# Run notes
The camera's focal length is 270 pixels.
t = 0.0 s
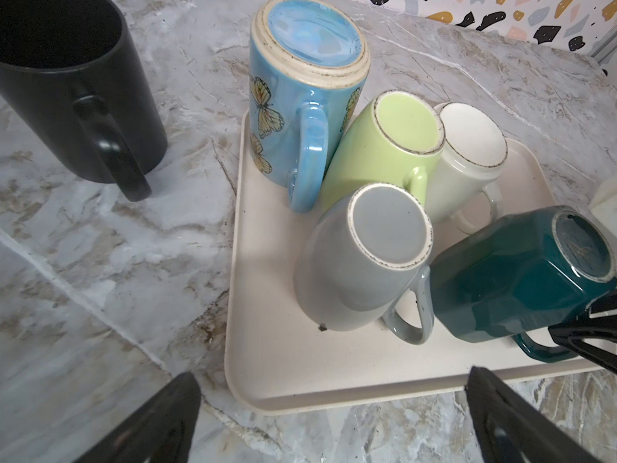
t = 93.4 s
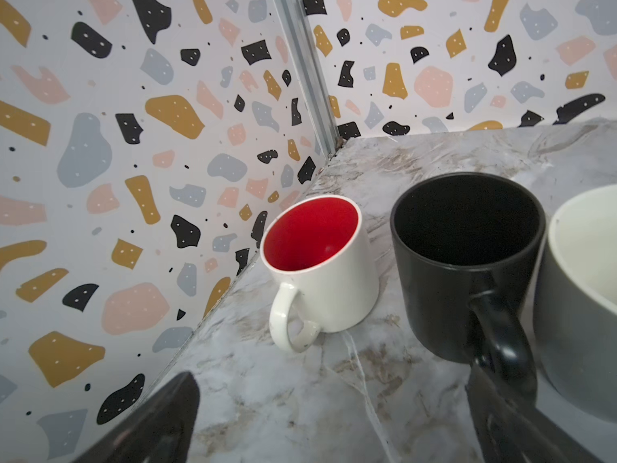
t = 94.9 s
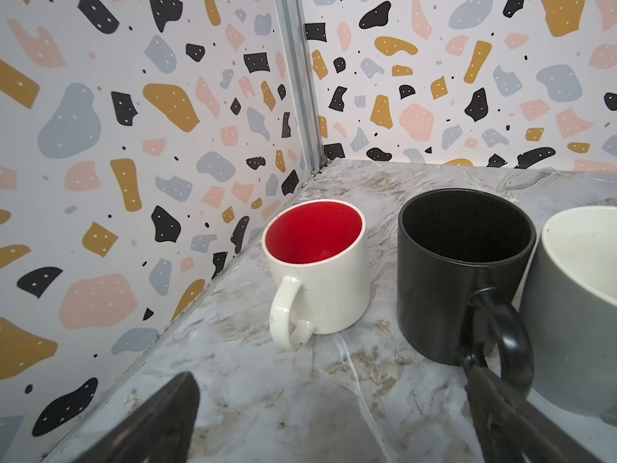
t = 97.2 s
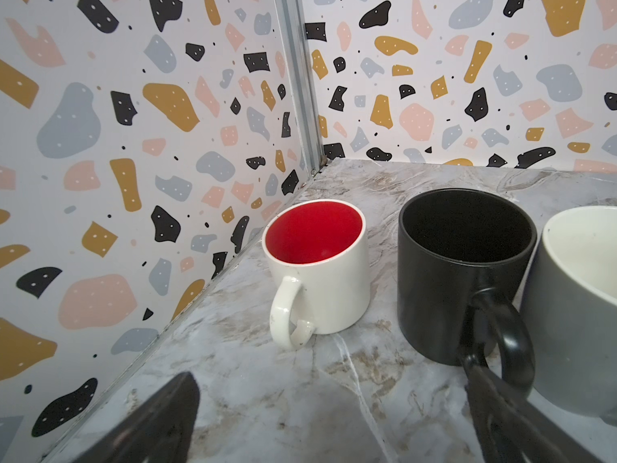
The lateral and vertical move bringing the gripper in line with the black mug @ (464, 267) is 6.9 cm to the right and 0.6 cm up.
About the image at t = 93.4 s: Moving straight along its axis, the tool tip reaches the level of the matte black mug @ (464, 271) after 4.5 cm.
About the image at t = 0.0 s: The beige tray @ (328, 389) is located 12.1 cm from the end effector's fingertips.
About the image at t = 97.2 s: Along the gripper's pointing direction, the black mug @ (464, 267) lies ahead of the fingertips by 5.9 cm.
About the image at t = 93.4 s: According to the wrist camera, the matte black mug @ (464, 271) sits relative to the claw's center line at 1.3 cm up.
